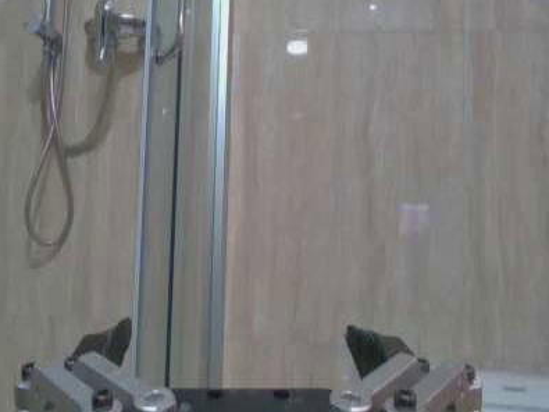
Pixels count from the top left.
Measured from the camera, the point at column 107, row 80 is 102.7 centimeters away.
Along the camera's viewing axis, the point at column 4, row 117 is 103.1 centimeters out.
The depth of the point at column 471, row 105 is 99.6 centimeters.
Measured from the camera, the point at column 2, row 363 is 97.2 centimeters away.
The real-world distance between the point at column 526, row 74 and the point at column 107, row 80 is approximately 91.7 centimeters.
